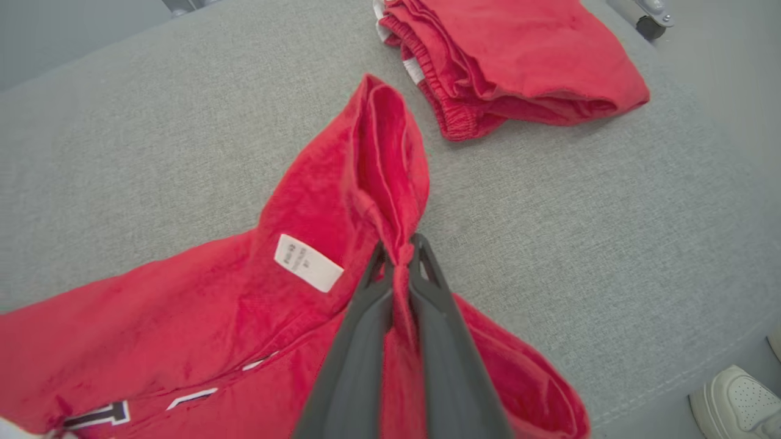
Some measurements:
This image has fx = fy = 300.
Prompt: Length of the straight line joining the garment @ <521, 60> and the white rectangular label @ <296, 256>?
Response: The distance is about 0.169 meters.

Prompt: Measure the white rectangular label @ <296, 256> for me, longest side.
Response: About 0.033 meters, I think.

